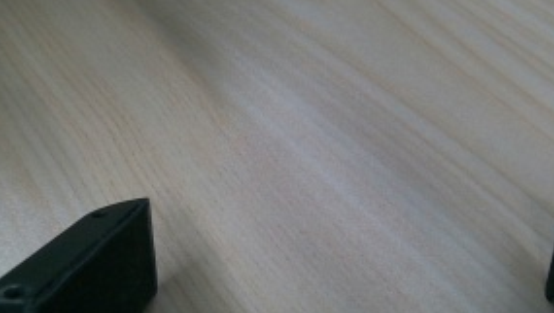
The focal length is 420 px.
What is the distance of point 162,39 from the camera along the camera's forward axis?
141 millimetres

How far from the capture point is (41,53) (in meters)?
0.142

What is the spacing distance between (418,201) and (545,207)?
32 millimetres

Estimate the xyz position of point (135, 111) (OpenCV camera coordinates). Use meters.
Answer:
(-0.041, -0.013, 0.127)

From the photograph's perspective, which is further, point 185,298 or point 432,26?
point 432,26

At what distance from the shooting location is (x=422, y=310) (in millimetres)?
91

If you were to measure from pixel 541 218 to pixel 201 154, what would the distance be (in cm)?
8.9

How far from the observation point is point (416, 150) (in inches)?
4.42

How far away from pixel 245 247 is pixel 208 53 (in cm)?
6.6

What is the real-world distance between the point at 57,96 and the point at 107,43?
0.024 metres

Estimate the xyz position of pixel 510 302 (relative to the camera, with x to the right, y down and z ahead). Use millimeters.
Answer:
(53, 33, 90)

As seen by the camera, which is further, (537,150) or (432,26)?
(432,26)

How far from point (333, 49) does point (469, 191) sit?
60 millimetres

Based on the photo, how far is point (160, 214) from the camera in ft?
0.358

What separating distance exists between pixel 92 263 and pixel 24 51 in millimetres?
108

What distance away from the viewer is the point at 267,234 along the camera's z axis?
0.104 metres

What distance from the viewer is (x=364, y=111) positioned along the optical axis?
0.394ft

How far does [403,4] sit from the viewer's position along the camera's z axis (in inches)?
5.57

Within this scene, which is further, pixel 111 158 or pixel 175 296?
pixel 111 158

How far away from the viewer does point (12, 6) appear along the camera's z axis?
155 mm

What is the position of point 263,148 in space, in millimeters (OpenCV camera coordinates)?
(-4, -2, 117)
